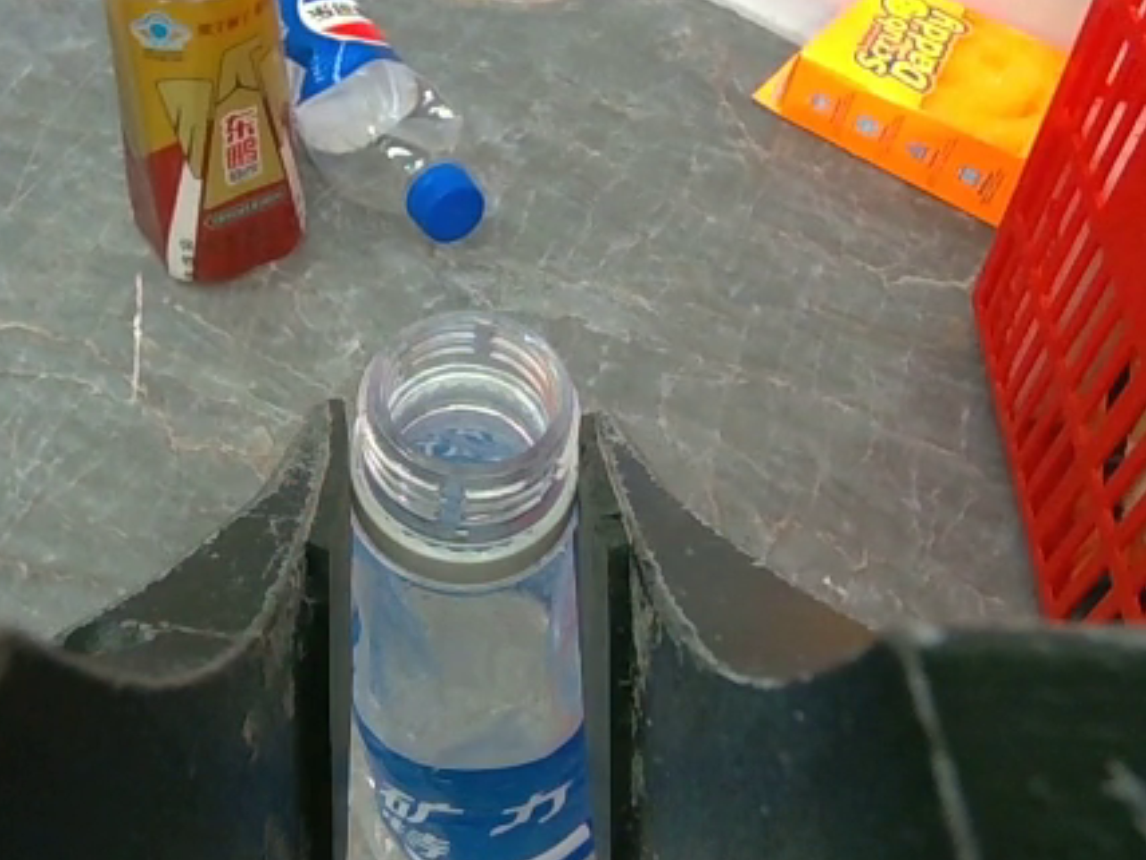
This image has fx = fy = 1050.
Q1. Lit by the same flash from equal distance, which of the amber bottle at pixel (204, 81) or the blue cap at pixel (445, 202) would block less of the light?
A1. The blue cap.

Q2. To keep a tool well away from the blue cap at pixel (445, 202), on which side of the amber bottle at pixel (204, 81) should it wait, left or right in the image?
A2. Left.

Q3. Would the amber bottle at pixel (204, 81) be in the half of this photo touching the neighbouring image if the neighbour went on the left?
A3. Yes.

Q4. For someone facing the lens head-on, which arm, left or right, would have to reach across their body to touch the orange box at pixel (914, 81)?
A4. Right.

